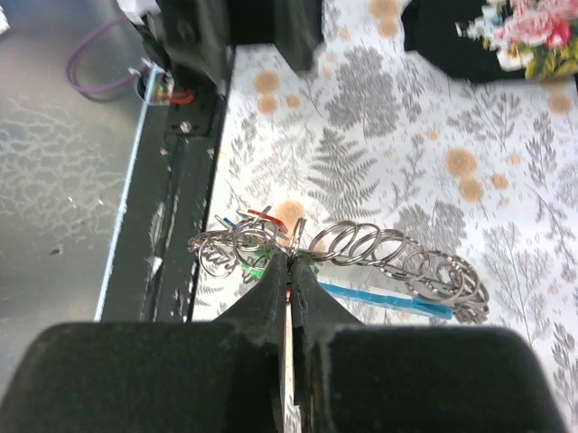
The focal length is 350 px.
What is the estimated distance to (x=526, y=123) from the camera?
1.561 feet

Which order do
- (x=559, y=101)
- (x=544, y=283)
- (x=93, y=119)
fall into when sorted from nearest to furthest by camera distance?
(x=544, y=283), (x=559, y=101), (x=93, y=119)

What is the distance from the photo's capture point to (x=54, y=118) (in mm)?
565

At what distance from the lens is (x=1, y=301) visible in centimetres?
49.3

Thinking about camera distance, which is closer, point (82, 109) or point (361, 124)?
point (361, 124)

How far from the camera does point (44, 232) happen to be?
51.4 centimetres

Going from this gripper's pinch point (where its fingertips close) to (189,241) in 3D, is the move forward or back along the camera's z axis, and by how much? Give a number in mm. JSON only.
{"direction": "forward", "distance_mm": 330}

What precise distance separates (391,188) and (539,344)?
25.1 cm

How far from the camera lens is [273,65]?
546 mm

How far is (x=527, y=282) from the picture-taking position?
1.390 ft

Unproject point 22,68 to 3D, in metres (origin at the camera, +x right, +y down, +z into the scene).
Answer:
(-0.464, -0.262, 0.601)

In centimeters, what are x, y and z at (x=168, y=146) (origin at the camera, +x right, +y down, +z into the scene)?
(-18.4, -11.0, 52.5)

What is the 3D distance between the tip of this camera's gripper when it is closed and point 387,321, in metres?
0.322

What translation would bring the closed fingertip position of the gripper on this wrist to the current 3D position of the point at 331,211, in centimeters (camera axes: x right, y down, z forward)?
(5.4, -3.1, 32.5)

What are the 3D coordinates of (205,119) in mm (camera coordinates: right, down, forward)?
(-128, -150, 523)

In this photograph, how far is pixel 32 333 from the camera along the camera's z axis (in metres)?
0.475

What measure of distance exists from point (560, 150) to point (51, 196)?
28.43 inches

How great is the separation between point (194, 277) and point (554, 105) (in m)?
0.542

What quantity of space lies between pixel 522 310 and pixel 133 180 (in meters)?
0.544

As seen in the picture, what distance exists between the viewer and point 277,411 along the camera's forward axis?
0.072 m

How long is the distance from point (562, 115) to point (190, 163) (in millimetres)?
520

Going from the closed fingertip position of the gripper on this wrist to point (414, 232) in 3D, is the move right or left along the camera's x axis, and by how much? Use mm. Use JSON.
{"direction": "right", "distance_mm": 159}

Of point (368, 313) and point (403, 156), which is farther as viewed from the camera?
point (403, 156)

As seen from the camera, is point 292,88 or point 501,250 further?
point 292,88

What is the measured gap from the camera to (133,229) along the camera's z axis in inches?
19.58

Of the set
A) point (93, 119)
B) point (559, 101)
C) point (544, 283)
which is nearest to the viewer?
point (544, 283)

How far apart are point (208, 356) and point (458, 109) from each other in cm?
54.6
